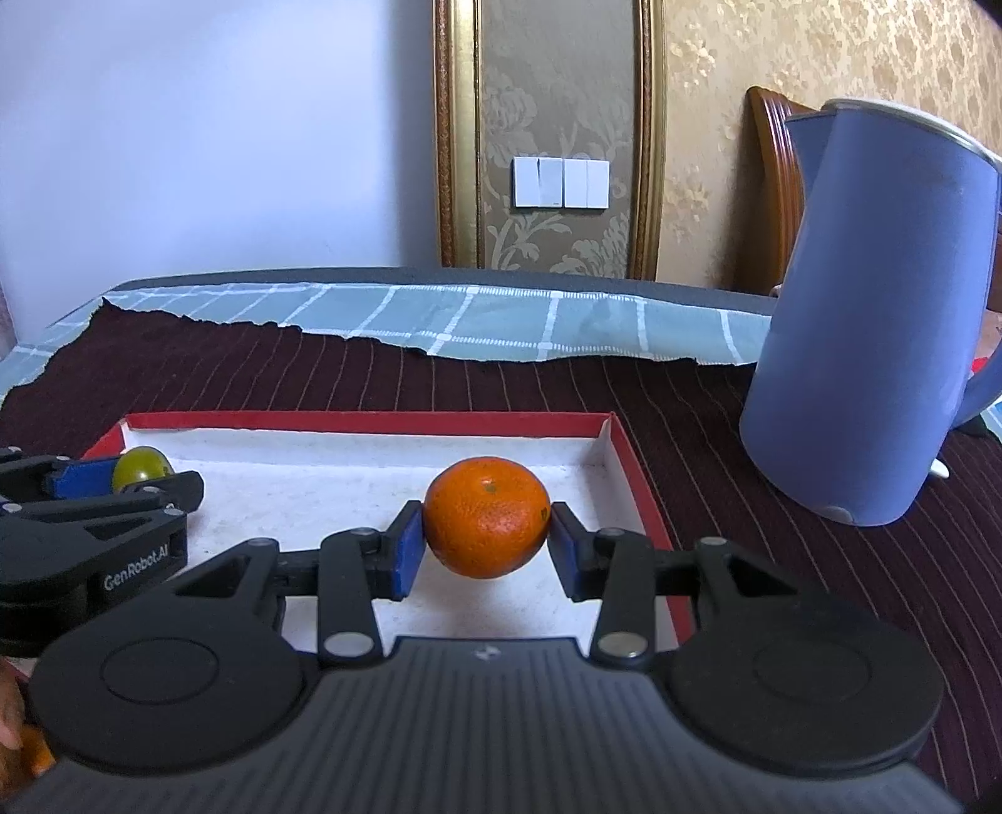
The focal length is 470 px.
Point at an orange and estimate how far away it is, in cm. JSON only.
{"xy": [485, 507], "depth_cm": 12.5}
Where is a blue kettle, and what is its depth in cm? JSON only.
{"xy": [861, 386], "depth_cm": 18.2}
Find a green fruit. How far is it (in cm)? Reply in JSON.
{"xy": [137, 464], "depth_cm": 15.8}
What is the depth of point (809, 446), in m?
0.214
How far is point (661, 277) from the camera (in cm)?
89.3
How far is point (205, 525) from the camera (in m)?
0.212
